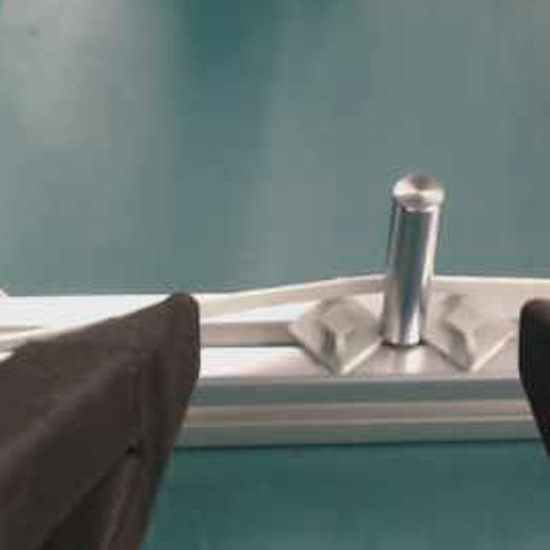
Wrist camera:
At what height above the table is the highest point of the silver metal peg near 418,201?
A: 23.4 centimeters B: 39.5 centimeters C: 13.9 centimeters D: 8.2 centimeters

D

